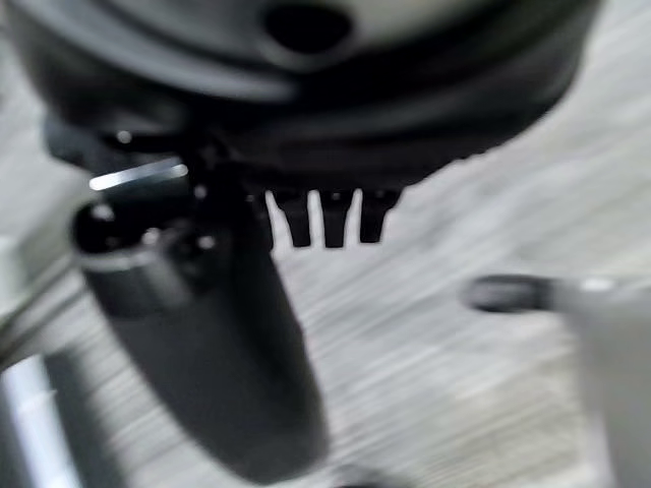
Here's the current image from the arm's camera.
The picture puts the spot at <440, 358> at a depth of fifty-nine centimetres.
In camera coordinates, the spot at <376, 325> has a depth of sixty-four centimetres.
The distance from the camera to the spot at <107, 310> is six centimetres.
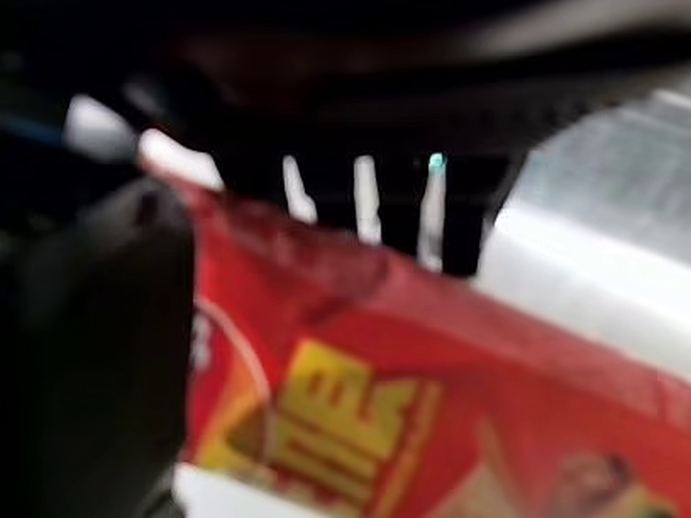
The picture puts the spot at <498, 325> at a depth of ten centimetres.
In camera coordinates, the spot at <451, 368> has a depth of nine centimetres.
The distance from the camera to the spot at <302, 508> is ten centimetres.
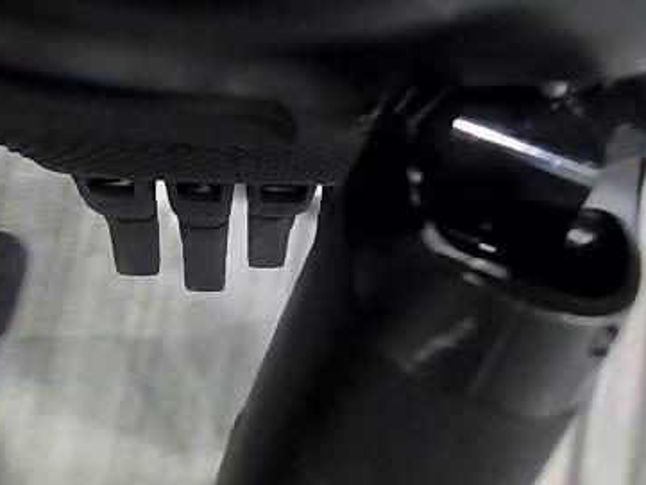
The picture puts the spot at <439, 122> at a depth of six centimetres.
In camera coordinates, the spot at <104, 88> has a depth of six centimetres.
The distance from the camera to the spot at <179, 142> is seven centimetres.
